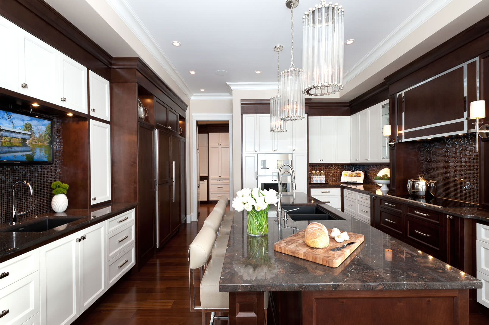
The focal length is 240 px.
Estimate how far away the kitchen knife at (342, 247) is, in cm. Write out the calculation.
Edge pixels: (332, 251), (355, 242)
Real size across the view ≈ 11.9 cm
Apparent size = √((355 − 332)² + (251 − 242)²) = 25 px
Depth = focal length × real size / apparent size = 240 × 11.9 / 25 = 114.2 cm
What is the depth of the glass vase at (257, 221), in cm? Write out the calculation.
Edge pixels: (254, 209), (254, 236)
Real size across the view ≈ 16.9 cm
Apparent size = 236 − 209 = 27 px
Depth = focal length × real size / apparent size = 240 × 16.9 / 27 = 150.2 cm
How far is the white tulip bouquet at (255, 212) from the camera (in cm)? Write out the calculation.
Edge pixels: (255, 187), (255, 236)
Real size across the view ≈ 29.3 cm
Apparent size = 236 − 187 = 49 px
Depth = focal length × real size / apparent size = 240 × 29.3 / 49 = 143.5 cm
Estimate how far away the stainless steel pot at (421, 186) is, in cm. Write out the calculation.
Edge pixels: (406, 186), (435, 186)
Real size across the view ≈ 36.8 cm
Apparent size = 435 − 406 = 29 px
Depth = focal length × real size / apparent size = 240 × 36.8 / 29 = 304.6 cm
